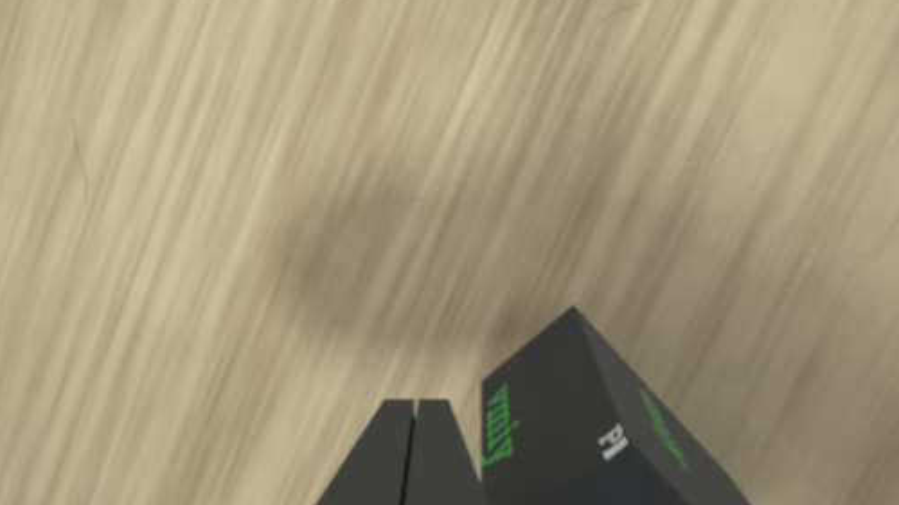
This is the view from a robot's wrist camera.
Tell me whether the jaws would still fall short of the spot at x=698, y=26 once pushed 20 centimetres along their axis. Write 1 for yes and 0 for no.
0
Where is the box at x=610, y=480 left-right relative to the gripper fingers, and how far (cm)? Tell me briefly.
4.2 centimetres right.
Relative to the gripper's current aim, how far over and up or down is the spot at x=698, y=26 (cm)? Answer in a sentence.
Slide 8.4 centimetres right and 8.7 centimetres up.
